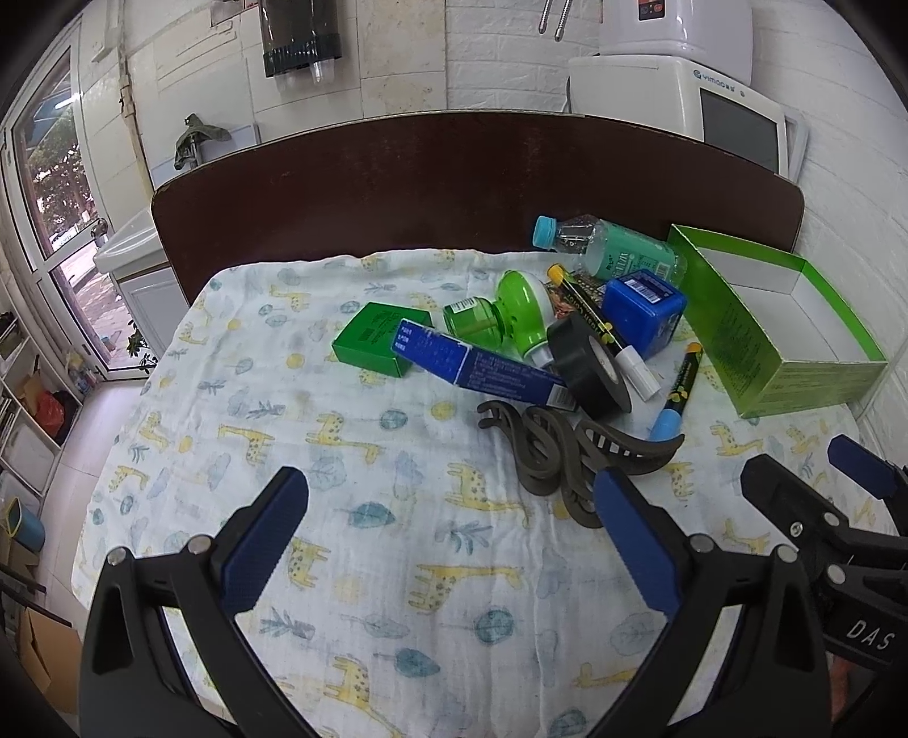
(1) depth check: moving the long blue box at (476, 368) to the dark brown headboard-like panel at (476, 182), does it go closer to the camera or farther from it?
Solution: farther
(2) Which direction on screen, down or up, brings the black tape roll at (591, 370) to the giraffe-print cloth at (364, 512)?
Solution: down
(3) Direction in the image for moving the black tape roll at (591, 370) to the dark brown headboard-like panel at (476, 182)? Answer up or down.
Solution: up
